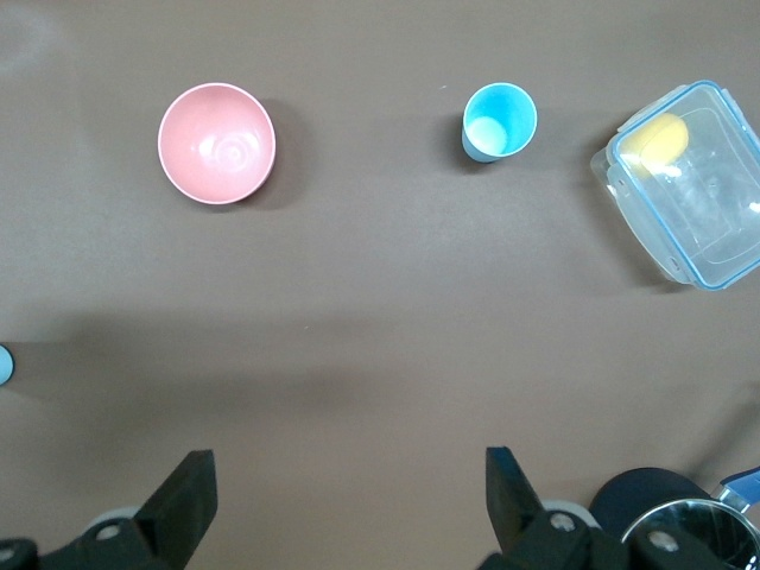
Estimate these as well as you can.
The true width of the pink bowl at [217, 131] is 13.3 cm.
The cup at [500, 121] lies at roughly 54.8 cm from the camera.
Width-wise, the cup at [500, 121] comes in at 8.4 cm.
